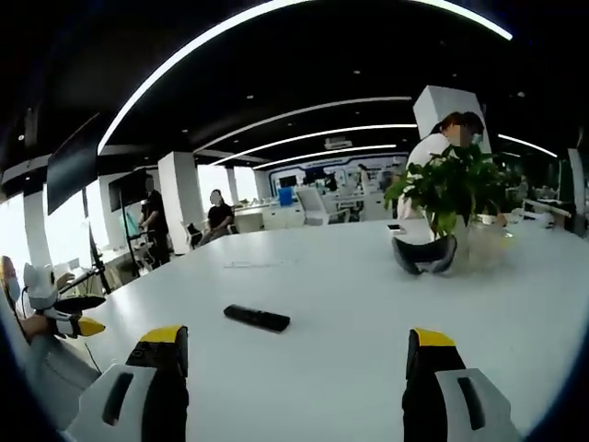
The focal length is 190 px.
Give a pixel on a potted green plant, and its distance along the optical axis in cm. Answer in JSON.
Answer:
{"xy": [446, 188], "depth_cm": 33.5}

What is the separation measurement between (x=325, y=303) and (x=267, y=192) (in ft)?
16.212

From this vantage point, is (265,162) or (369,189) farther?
(265,162)

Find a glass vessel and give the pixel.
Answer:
[483,250]

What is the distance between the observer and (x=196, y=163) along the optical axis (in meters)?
4.302

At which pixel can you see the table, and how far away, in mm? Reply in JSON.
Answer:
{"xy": [368, 321], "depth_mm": 295}

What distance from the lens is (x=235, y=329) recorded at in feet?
1.090

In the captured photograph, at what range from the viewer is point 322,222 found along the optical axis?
2159 millimetres

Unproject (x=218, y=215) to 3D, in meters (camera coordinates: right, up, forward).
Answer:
(-1.217, 0.350, 2.918)

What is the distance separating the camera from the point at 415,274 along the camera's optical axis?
40.0 cm

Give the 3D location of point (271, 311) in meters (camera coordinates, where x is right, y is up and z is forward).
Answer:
(-0.048, -0.154, 0.380)

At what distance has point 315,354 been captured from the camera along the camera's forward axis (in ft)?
0.814

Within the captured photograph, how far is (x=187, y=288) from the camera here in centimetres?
53.6

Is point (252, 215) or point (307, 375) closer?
point (307, 375)

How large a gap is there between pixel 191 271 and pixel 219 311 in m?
0.384

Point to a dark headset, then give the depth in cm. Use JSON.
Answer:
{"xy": [424, 255], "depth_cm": 42.6}

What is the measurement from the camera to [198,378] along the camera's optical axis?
20.7 cm

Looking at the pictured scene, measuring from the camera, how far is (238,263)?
2.325 feet

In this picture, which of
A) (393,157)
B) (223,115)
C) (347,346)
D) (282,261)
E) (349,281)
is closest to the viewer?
(347,346)

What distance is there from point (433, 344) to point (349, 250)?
592 millimetres

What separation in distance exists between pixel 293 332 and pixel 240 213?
3.175m
